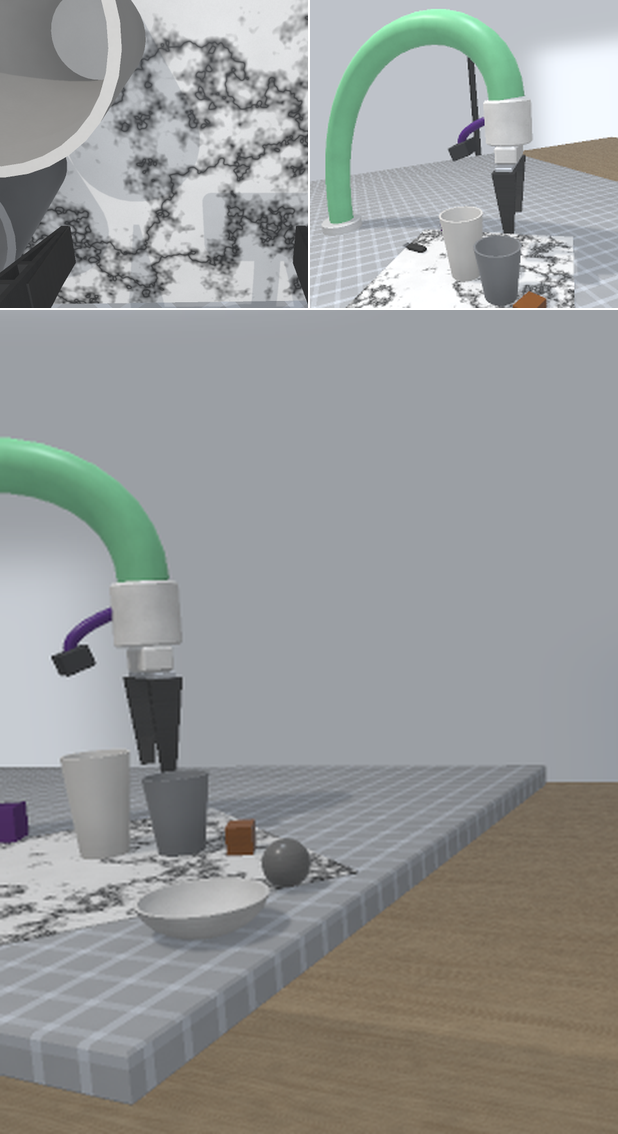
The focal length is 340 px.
How far past the fingertips, in the pointing direction, is the cup near <61, 74>? A rough figure will do. 0.06 metres
does the gripper need to shift left to line up with the cup near <61, 74> yes
In the gripper's frame of reference, is the cup near <61, 74> up or down from the jaws' axis, and how much? A rough figure will do. up by 0.06 metres
